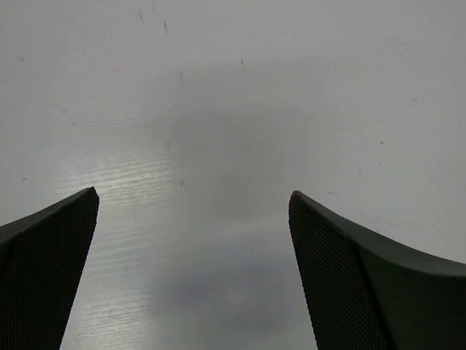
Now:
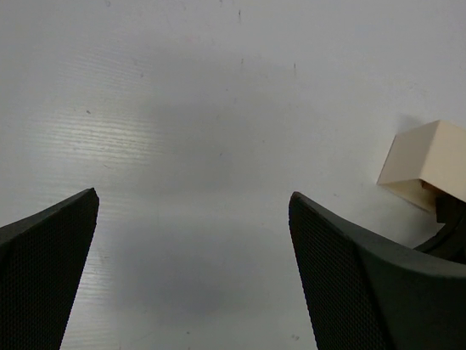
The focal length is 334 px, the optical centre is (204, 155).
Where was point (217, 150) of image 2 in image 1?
[177, 181]
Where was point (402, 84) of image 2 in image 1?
[377, 44]
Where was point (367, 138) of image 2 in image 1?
[352, 116]
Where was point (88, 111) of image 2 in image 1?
[24, 178]
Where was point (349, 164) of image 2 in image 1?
[338, 153]
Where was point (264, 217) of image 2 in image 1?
[251, 241]
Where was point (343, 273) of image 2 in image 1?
on the gripper
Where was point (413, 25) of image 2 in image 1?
out of view
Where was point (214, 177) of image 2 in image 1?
[180, 211]
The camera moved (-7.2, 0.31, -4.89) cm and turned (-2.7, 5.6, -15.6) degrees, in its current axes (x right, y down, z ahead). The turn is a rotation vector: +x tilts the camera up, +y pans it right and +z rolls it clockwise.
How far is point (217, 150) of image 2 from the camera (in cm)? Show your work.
Match in image 1: (177, 181)
Lens distortion: small
With the camera's turn undone = (177, 181) rotated by (2.7, -5.6, 15.6) degrees = (140, 153)
Parallax in x = 140 - 217 = -77 px
Pixels from centre = 140 - 204 = -64 px
Depth = (focal length × move right - pixels from centre × move ahead) / parallax = (334 × (-7.2) - (-64) × (-4.89)) / (-77) = (-2404.8 - 312.96) / (-77) = -2717.76 / (-77) = 35.3 cm
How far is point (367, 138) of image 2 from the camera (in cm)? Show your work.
Match in image 1: (352, 116)
Lens distortion: small
With the camera's turn undone = (352, 116) rotated by (2.7, -5.6, 15.6) degrees = (322, 138)
Parallax in x = 322 - 367 = -45 px
Pixels from centre = 322 - 204 = 118 px
Depth = (focal length × move right - pixels from centre × move ahead) / parallax = (334 × (-7.2) - 118 × (-4.89)) / (-45) = (-2404.8 - (-577.02)) / (-45) = -1827.78 / (-45) = 40.6 cm
